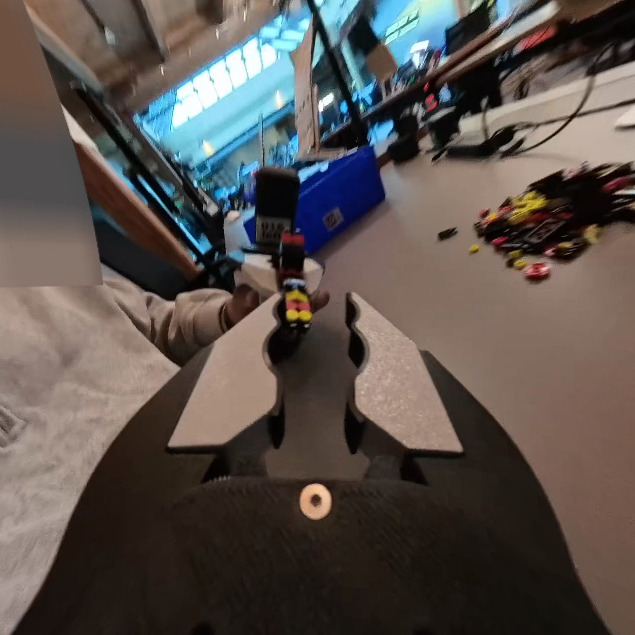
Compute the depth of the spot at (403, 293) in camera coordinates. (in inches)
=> 11.3
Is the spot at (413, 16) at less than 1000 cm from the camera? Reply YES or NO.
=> YES.
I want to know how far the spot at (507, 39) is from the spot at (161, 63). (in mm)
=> 5755
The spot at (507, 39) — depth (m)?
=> 1.498
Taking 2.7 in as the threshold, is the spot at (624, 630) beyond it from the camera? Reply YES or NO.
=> YES.
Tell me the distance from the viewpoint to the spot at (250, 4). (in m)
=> 4.759
